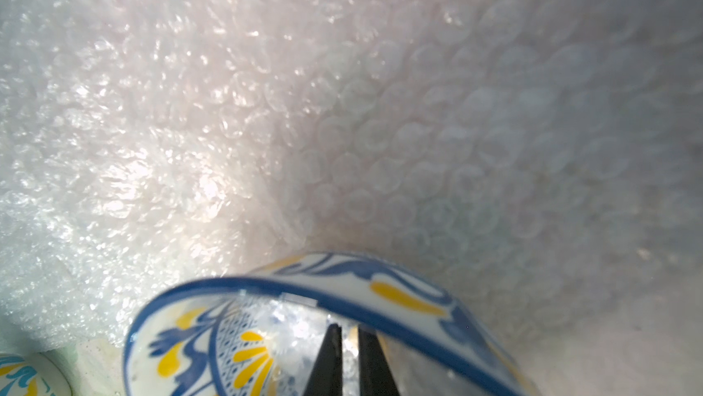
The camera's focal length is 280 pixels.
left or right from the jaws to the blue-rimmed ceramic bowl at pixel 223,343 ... left
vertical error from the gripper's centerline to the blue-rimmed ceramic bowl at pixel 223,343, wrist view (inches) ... down by 0.7
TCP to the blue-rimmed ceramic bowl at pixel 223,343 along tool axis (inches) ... 0.3
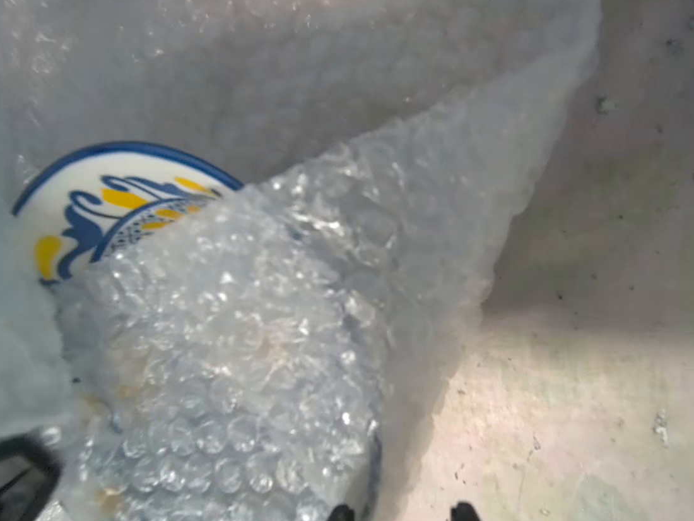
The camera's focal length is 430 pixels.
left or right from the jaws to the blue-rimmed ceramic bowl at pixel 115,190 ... left
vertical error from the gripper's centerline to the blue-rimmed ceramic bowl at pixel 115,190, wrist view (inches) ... up by 2.2
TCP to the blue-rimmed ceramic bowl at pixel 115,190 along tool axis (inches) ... 2.0
